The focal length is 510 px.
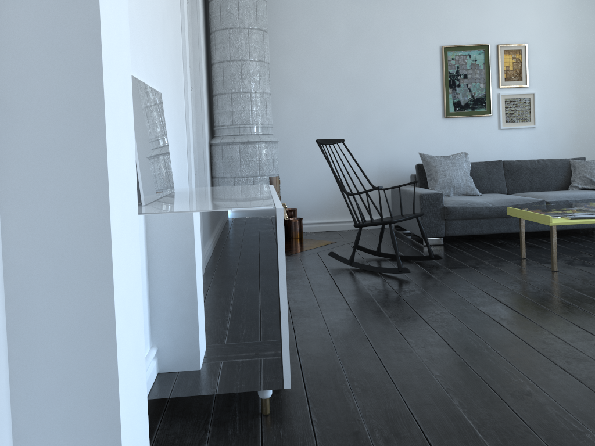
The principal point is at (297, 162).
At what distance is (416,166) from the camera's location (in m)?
5.45

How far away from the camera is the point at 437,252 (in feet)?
14.3

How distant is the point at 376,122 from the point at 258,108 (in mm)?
1441

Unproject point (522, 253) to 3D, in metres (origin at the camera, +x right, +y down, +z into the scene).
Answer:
(1.75, 0.71, 3.99)

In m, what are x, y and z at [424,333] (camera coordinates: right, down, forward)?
(0.62, 0.84, 2.51)

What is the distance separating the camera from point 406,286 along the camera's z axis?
3343 millimetres

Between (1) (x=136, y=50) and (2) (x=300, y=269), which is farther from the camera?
(2) (x=300, y=269)

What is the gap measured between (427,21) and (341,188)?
279 centimetres

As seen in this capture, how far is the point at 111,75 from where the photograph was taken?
102 centimetres

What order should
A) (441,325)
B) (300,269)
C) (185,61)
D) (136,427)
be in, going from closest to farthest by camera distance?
(136,427), (441,325), (185,61), (300,269)

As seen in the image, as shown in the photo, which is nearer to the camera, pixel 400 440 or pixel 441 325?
pixel 400 440

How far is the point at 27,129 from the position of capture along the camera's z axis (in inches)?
37.6

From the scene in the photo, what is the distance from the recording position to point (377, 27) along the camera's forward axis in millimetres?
5730

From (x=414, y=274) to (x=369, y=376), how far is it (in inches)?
65.7

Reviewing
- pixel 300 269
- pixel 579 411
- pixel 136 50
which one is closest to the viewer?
pixel 579 411

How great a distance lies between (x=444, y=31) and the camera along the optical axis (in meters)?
5.79

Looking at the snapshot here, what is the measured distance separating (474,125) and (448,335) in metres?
3.83

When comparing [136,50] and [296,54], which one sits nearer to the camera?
[136,50]

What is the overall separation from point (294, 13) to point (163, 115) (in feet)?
11.3

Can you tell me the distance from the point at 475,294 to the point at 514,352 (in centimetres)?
88

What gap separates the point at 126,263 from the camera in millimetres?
1073

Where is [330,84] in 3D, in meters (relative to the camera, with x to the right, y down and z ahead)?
(0.37, -0.86, 5.70)

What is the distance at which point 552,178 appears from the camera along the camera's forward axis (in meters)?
5.45
